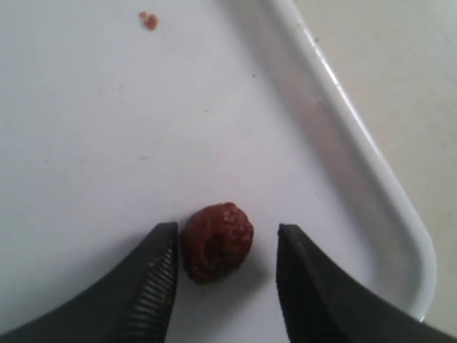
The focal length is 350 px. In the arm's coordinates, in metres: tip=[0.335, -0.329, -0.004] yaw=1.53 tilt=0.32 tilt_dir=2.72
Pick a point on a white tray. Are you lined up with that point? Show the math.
White tray: pixel (133, 126)
Spot straight below the gripper: (232, 249)
Error right in the image ≈ -0.034 m
Error up in the image ≈ 0.041 m
Image right, in the arm's axes = (cos(yaw), sin(yaw)) = (cos(1.53), sin(1.53)) = (0.041, 0.999)
Image up, in the arm's axes = (-sin(yaw), cos(yaw)) = (-0.999, 0.041)
Move = error right * image right + error up * image up = -0.034 * (0.041, 0.999) + 0.041 * (-0.999, 0.041) = (-0.042, -0.032) m
Goal = tip + move = (0.335, -0.329) + (-0.042, -0.032) = (0.293, -0.361) m
Distance to move = sqrt((-0.042)^2 + (-0.032)^2) = 0.053 m
Lined up (within 0.02 m)? 0.053 >= 0.02, so no
